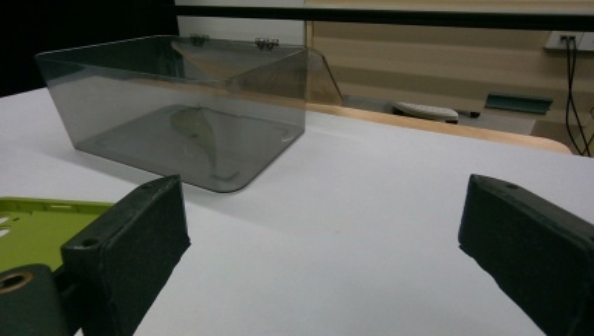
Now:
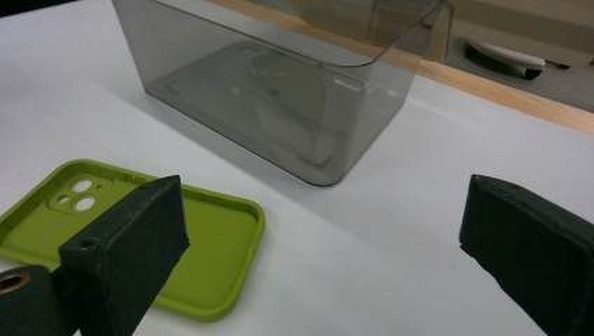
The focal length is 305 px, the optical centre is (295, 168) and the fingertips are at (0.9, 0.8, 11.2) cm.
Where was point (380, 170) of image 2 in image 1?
[282, 177]
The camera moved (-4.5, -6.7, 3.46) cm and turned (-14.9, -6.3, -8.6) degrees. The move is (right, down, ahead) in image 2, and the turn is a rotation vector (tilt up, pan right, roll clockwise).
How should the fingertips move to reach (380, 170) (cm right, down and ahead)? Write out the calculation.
Same point in image 1: (282, 177)
Lens distortion: small
With the camera's turn undone = (282, 177) rotated by (14.9, 6.3, 8.6) degrees = (321, 97)
Shift in y = 97 - 170 = -73 px
Pixels from centre = 97 - 168 = -71 px
Depth = (focal length * move down - pixels from centre * move ahead) / shift = (305 * (-6.7) - (-71) * 3.46) / (-73) = (-2043.5 - (-245.66)) / (-73) = -1797.84 / (-73) = 24.6 cm
Right of the camera = (x - centre x) * depth / focal length = (380 - 295) * 24.6 / 305 = 6.9 cm
Down from the camera = (y - centre y) * depth / focal length = (170 - 168) * 24.6 / 305 = 0.2 cm
Offset = (right, down, depth) - fingertips = (6.9, 0.2, 24.6) - (0.9, 0.8, 11.2) = (6.0, -0.6, 13.4) cm
Between the fingers? no
